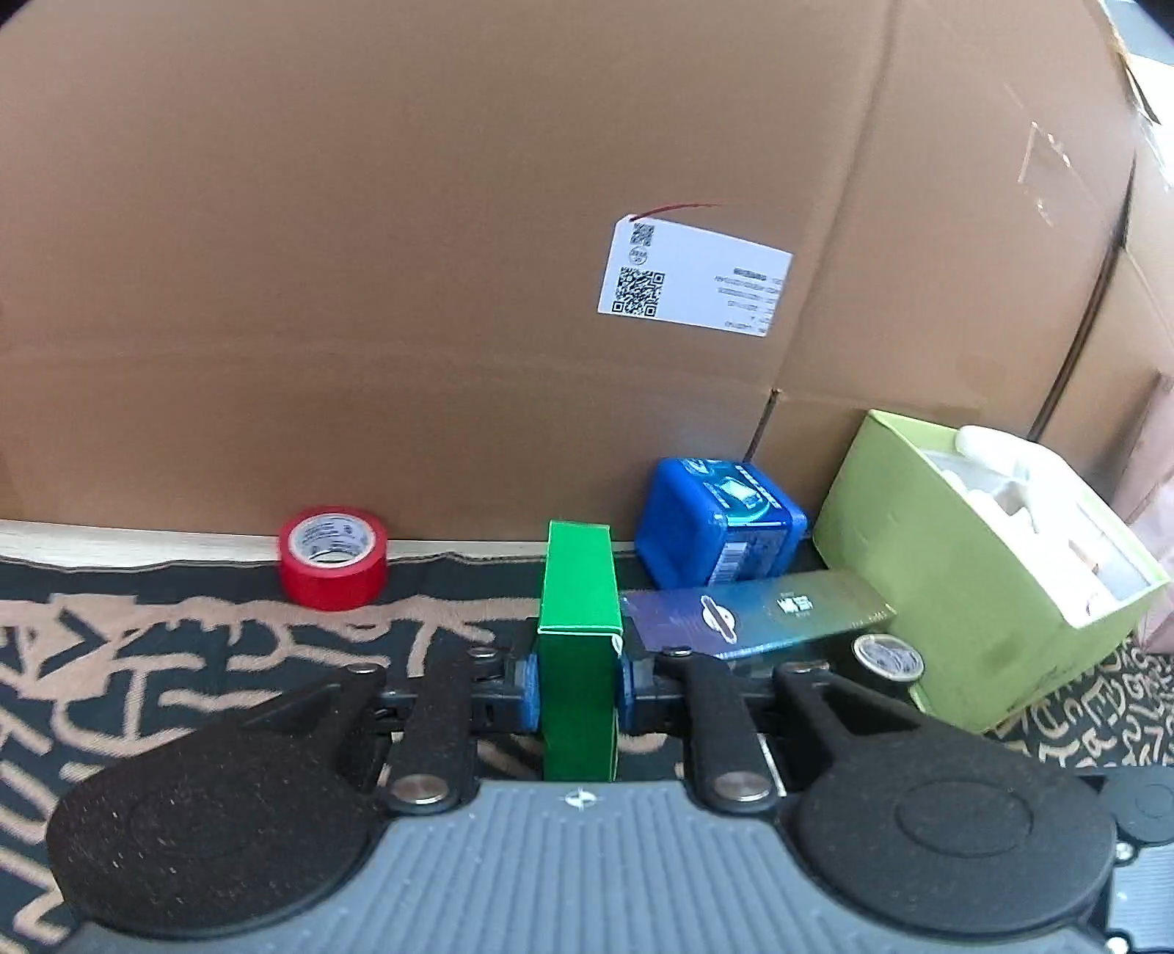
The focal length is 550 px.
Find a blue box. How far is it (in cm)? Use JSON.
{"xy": [715, 521], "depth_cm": 21.4}
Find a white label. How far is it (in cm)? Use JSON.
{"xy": [666, 269], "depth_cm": 19.4}
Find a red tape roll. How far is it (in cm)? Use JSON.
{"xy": [332, 551], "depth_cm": 19.9}
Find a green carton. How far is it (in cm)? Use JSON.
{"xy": [996, 643], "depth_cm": 17.6}
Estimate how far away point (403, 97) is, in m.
0.132
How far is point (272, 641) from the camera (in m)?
0.171
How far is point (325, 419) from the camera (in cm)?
19.3
